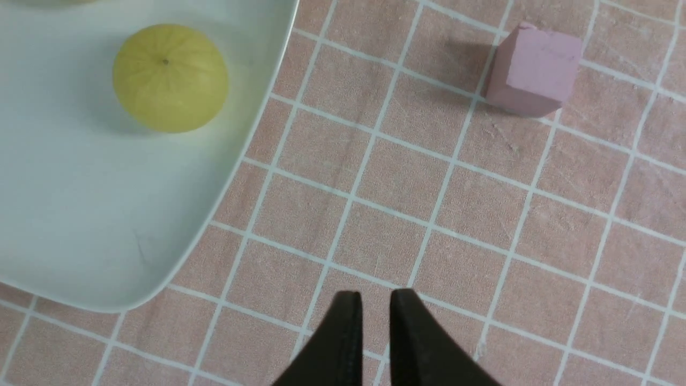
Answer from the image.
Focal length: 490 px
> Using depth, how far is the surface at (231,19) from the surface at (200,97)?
2.4 inches
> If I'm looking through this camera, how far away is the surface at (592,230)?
11.2 inches
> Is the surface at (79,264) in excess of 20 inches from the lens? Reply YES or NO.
NO
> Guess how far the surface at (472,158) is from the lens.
11.2 inches
